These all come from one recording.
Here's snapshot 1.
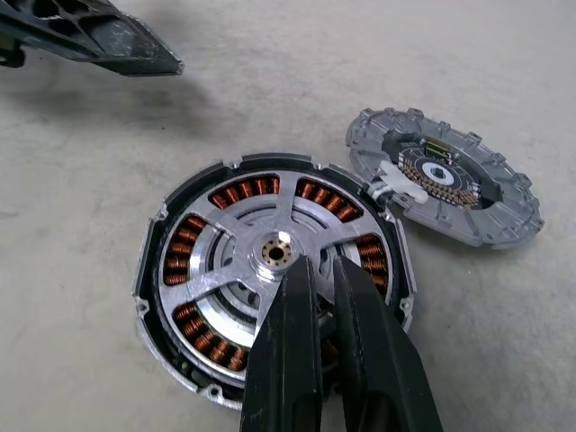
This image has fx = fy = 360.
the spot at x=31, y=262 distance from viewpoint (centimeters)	14
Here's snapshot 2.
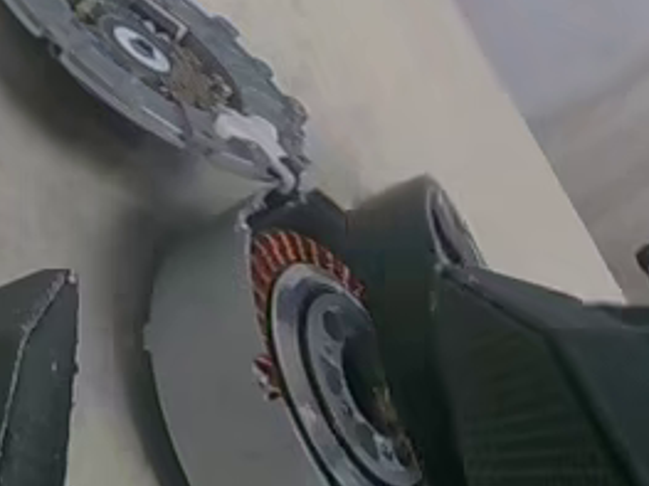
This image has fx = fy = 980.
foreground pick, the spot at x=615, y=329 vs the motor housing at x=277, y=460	spot at x=615, y=329
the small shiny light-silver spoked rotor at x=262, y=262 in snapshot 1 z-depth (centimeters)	11
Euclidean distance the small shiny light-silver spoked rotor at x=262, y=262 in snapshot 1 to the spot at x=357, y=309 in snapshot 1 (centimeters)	4
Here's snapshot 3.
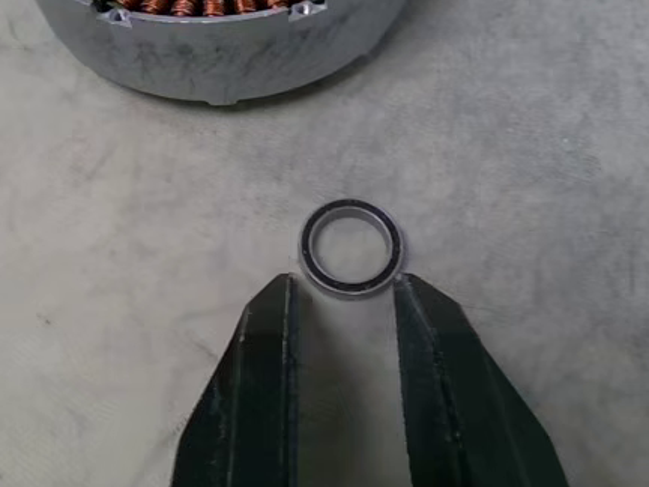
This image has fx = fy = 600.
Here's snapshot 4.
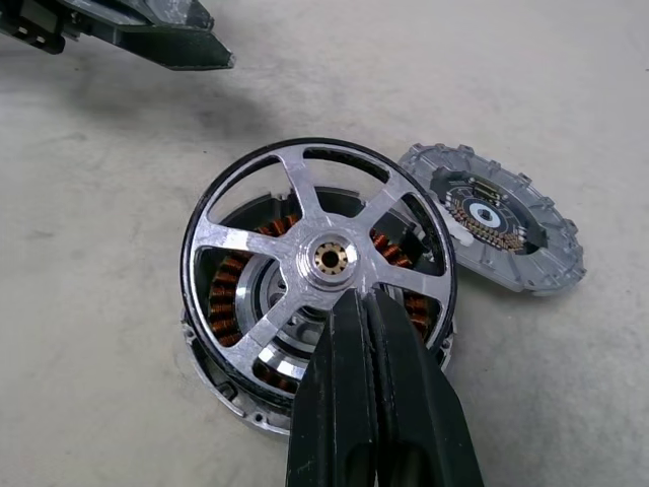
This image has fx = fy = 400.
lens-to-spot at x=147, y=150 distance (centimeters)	20
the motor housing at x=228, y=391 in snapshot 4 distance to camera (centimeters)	13
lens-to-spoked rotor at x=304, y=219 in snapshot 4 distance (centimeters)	11
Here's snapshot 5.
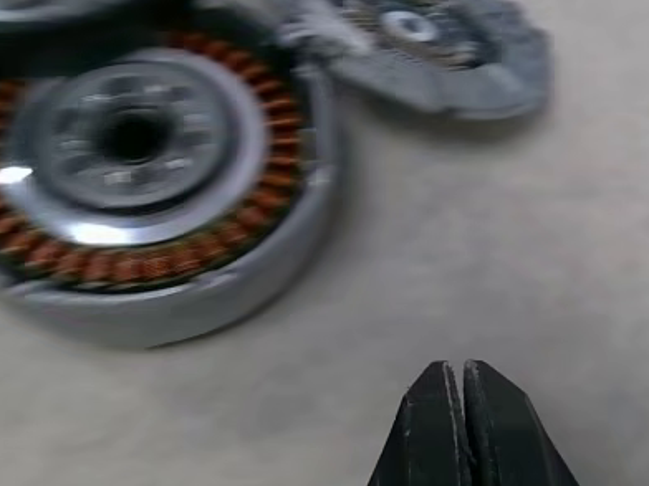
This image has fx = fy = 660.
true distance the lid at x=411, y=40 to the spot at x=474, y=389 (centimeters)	13
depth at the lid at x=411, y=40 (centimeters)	19
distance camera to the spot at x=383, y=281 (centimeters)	16
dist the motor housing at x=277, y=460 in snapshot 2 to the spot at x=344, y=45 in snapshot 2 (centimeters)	24
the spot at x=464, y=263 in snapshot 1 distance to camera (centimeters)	15
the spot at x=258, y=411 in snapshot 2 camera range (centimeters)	16
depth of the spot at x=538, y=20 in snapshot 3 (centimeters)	14
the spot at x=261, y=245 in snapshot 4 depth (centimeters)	11
